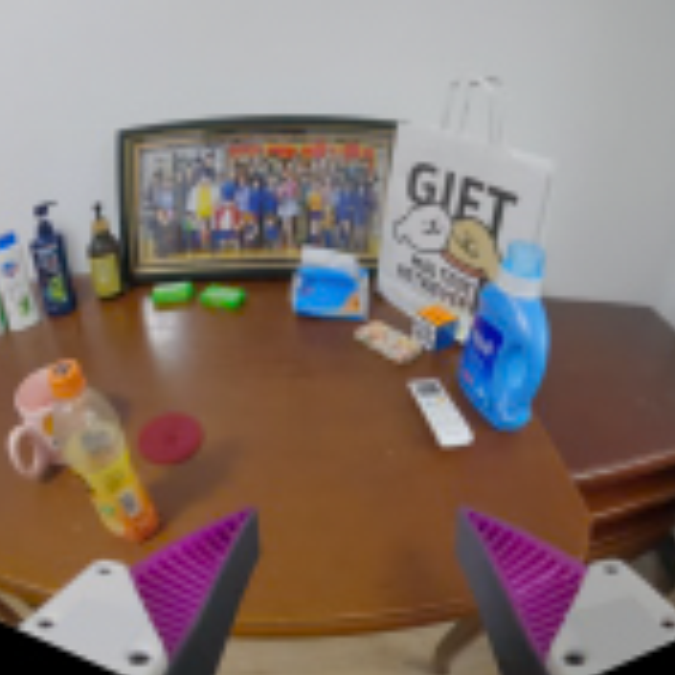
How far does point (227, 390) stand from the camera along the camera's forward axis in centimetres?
59.8

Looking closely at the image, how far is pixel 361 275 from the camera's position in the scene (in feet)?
2.50

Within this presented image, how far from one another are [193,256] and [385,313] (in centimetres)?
43.6

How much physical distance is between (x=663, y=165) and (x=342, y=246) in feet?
3.36

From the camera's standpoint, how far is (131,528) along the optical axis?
1.166ft

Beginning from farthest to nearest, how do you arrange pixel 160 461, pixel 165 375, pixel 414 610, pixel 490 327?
pixel 165 375 > pixel 490 327 > pixel 160 461 > pixel 414 610

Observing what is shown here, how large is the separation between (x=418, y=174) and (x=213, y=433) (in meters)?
0.54

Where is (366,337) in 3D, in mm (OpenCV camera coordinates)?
(48, 0, 709)

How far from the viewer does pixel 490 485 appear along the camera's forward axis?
465mm

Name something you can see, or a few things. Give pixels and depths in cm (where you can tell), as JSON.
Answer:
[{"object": "round wooden table", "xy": [280, 438], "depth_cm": 52.4}, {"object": "white GIFT bag", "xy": [466, 208], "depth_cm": 63.6}, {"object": "remote", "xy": [438, 409], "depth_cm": 56.1}, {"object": "orange-pink bottle", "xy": [102, 447], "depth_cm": 30.2}, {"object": "pale pink cup", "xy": [45, 404]}, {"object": "blue jug-shaped bottle", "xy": [509, 337], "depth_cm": 50.5}]

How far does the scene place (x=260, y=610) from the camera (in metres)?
0.33

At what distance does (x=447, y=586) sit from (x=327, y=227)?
0.73m

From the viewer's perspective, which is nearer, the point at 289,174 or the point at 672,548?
the point at 289,174

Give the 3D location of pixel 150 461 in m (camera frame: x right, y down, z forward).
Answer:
(-0.237, 0.153, 0.472)

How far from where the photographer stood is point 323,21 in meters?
0.70

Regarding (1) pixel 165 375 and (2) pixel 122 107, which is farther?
(2) pixel 122 107

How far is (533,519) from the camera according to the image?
42.0cm

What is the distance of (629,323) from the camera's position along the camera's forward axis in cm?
101.6
